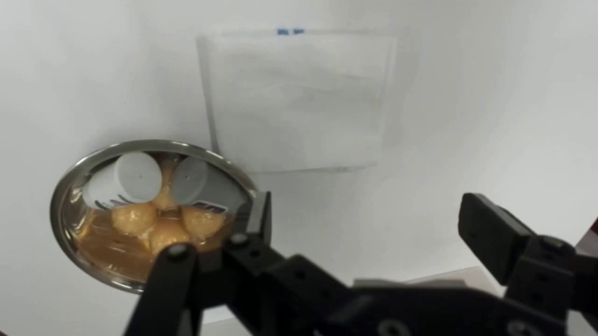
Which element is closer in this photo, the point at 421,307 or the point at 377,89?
the point at 421,307

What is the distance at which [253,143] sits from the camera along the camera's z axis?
13.62 inches

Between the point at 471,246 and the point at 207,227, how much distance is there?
10.32 inches

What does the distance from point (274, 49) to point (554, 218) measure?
18.39 inches

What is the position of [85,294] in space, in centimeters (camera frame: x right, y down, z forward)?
(-29.2, 17.0, 46.5)

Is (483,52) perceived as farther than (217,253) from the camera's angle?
Yes

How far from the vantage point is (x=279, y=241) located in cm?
44.8

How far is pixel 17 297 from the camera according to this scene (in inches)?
17.86

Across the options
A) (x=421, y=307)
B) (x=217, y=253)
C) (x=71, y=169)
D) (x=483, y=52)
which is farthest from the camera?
(x=483, y=52)

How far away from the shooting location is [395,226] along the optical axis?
0.461 metres

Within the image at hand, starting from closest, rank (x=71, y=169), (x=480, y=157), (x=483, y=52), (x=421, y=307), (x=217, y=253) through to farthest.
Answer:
(x=421, y=307)
(x=217, y=253)
(x=71, y=169)
(x=483, y=52)
(x=480, y=157)

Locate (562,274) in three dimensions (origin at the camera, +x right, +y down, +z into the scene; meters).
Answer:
(0.071, 0.029, 0.093)

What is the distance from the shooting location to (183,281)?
96 millimetres

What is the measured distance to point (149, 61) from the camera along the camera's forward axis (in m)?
0.304

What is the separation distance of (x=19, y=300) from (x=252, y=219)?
50.4 centimetres

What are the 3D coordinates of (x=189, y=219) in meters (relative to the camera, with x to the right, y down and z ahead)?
(-0.111, 0.050, 0.342)

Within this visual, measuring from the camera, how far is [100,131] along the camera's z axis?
33.5cm

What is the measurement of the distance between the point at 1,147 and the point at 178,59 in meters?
0.203

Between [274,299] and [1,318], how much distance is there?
22.76 inches

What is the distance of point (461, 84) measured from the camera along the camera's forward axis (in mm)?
354

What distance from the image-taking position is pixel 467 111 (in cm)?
37.4

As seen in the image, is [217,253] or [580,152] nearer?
[217,253]

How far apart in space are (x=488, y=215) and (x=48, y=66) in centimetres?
35.1
